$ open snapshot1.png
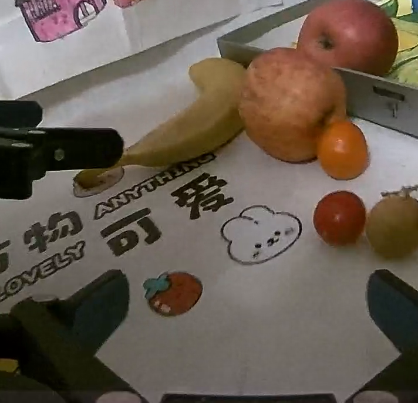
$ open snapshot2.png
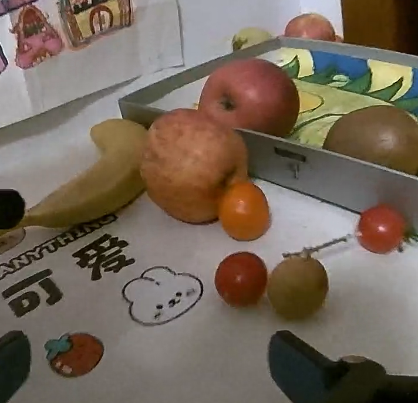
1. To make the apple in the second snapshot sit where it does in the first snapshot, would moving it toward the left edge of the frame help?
no
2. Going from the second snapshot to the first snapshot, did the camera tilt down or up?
down
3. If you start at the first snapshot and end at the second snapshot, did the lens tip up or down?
up
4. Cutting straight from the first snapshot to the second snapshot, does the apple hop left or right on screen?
left
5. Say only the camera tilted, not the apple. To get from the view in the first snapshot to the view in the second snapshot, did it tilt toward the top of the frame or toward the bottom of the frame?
toward the top of the frame
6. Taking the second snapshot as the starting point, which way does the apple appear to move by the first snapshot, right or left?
right
